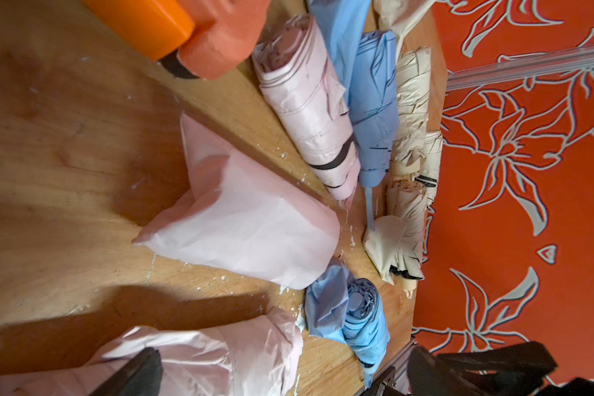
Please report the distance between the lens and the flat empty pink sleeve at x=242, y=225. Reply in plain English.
Looks like 0.143 m.
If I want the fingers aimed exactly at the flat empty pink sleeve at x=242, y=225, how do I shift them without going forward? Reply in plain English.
Adjust 0.023 m left and 0.019 m up.
